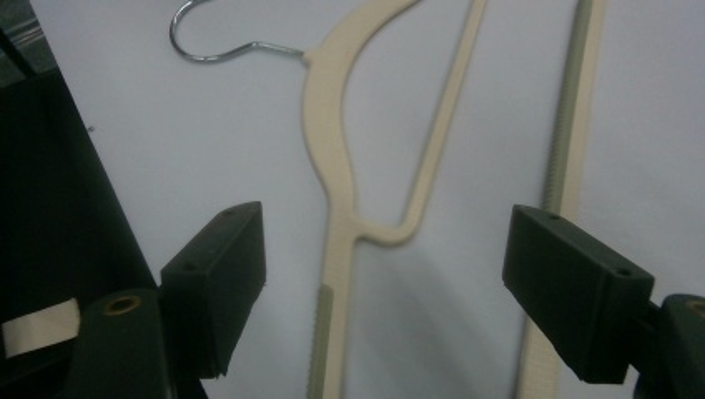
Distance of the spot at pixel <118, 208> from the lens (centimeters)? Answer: approx. 15.5 centimeters
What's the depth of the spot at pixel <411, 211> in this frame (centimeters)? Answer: approx. 14.8 centimeters
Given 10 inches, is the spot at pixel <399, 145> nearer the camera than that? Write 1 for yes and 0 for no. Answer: 1
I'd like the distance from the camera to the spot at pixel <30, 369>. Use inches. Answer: approx. 7.8 inches
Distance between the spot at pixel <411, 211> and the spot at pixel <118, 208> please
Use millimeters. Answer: approx. 125 millimeters
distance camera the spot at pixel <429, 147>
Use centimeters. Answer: approx. 15.8 centimeters
